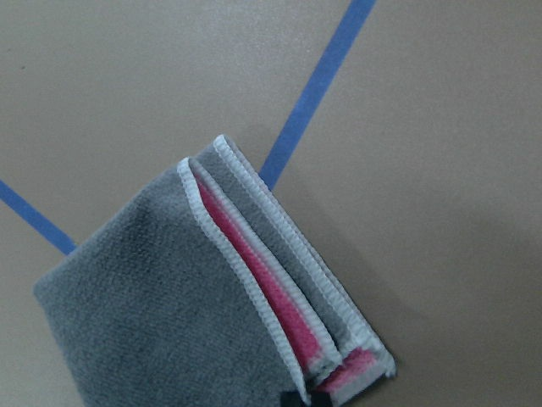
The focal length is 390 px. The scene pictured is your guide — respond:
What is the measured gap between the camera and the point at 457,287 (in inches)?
5.91

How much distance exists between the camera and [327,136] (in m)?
0.173

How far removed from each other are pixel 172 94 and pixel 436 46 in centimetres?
12.9

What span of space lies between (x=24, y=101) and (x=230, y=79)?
5.83 inches

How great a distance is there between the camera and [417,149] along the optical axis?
159 mm

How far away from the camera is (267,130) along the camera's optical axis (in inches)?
7.26

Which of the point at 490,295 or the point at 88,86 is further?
the point at 88,86

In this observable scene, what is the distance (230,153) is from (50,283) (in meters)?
0.106

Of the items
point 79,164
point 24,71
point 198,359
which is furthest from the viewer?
point 24,71

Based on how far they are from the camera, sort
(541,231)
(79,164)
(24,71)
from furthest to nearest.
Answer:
(24,71) > (79,164) > (541,231)

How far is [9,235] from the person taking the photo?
0.245 m

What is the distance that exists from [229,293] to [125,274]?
49 millimetres

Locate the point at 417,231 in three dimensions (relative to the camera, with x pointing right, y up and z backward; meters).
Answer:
(0.059, -0.012, -0.157)

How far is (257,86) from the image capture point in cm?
18.8

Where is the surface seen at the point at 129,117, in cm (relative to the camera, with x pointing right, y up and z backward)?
(-7.8, 4.7, -21.6)

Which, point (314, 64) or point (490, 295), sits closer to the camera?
point (490, 295)

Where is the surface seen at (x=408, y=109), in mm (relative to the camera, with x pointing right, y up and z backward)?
(57, 38, -162)

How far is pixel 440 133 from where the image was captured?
15.6 centimetres

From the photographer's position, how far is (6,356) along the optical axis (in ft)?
0.781

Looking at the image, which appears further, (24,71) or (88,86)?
(24,71)

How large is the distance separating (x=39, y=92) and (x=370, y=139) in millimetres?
208

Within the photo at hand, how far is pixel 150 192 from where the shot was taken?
17.4 cm

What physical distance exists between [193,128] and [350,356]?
0.130m
